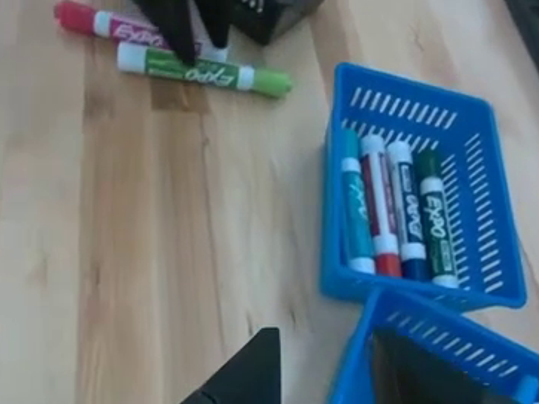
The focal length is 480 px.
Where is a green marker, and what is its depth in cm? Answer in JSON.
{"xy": [144, 60], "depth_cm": 32.7}
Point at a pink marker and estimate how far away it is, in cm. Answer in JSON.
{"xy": [91, 21], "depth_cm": 32.8}
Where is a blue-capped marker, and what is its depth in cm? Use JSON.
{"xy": [398, 152], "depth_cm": 33.8}
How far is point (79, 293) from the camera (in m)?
0.262
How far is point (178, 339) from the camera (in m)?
0.265
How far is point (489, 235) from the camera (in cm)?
29.6
